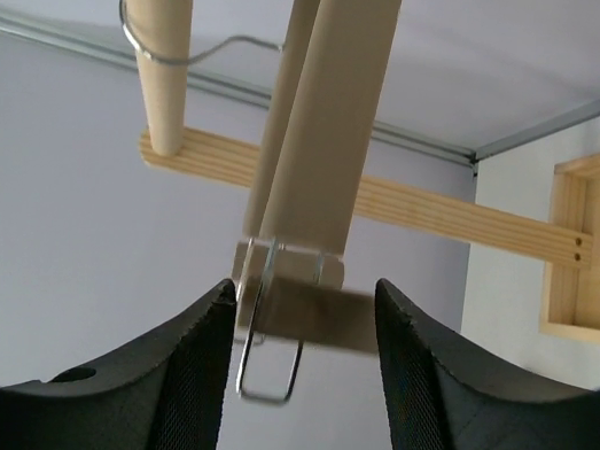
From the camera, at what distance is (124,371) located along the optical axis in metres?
0.08

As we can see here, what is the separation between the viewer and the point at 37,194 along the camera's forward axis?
73.2 cm

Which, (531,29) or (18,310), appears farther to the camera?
(18,310)

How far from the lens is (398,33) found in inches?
23.14

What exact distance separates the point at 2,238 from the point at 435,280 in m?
0.77

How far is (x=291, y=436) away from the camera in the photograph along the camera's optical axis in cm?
80.2

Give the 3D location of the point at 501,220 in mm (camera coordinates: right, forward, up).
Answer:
(251, 548, 5)

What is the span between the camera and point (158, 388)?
0.243 ft

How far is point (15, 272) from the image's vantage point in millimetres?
715

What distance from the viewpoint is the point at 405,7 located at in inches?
21.07

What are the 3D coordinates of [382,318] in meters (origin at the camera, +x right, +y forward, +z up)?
(0.024, 0.127, -0.027)

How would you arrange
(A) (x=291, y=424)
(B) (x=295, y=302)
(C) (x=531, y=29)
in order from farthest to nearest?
1. (A) (x=291, y=424)
2. (C) (x=531, y=29)
3. (B) (x=295, y=302)

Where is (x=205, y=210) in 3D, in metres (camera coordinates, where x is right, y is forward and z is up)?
(-0.164, 0.796, 0.025)

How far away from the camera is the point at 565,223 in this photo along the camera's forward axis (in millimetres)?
595

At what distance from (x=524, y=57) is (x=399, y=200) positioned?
278 mm

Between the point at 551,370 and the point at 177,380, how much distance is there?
668 millimetres

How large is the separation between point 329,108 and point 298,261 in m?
0.05

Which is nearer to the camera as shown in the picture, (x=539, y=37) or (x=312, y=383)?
(x=539, y=37)

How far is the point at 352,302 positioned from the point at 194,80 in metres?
0.73

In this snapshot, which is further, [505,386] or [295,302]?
[295,302]

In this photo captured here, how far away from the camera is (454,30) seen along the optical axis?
557 mm

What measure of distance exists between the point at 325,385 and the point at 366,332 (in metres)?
0.73

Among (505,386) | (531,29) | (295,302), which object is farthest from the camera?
(531,29)
